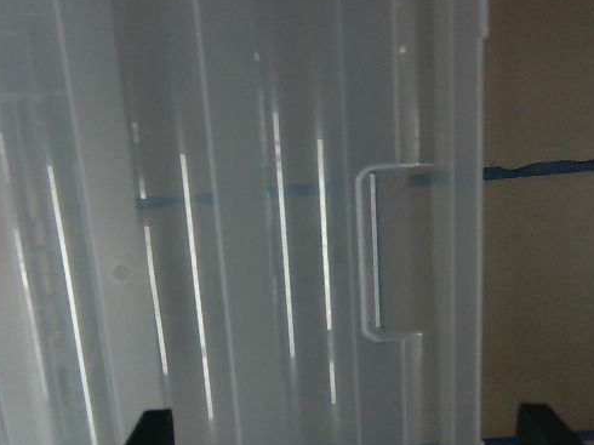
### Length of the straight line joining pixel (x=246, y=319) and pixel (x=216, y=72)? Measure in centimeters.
Approximately 20.1 centimeters.

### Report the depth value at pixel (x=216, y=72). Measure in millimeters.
That's 423 millimeters.

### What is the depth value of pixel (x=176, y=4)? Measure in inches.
The depth is 16.2 inches.

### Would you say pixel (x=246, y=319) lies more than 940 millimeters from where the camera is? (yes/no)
No.

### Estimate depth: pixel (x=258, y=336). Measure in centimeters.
Around 47.2 centimeters.

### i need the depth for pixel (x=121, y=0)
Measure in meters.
Roughly 0.411 meters from the viewpoint.

